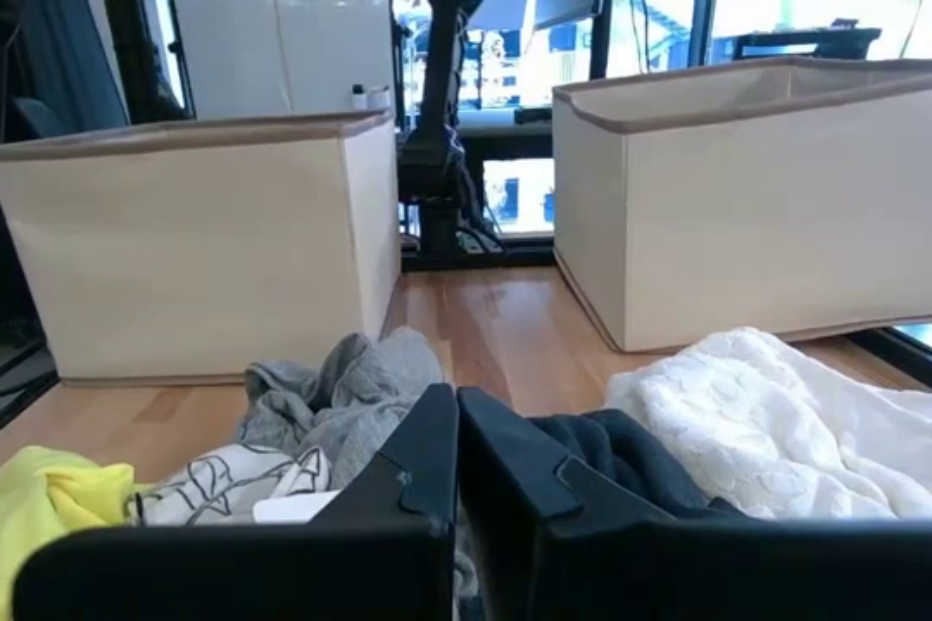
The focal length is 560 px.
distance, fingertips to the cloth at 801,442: 257 mm
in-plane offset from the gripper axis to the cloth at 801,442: right by 186 mm; down by 103 mm
